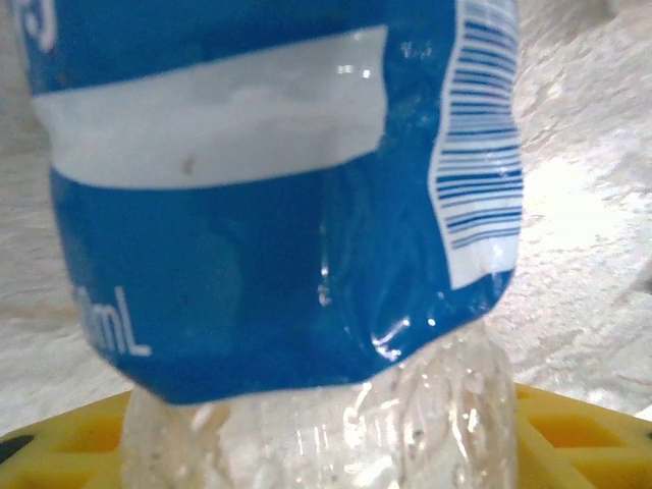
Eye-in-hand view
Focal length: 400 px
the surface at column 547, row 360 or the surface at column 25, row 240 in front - the surface at column 25, row 240
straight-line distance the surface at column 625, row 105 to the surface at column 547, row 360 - 0.10 m
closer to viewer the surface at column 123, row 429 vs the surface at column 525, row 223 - the surface at column 123, row 429
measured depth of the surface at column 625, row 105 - 0.13 m
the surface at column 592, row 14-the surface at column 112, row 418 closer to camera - the surface at column 112, row 418
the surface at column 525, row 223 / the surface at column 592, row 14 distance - 0.07 m
